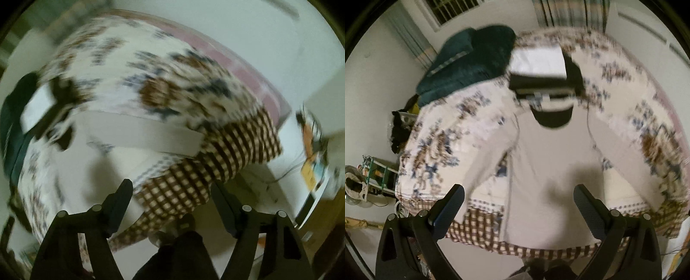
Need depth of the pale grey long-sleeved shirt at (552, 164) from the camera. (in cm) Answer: 41.1
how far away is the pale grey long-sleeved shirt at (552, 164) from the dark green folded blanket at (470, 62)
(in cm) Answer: 73.0
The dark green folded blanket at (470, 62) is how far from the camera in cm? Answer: 65.2
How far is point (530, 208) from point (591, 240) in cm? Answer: 22.2
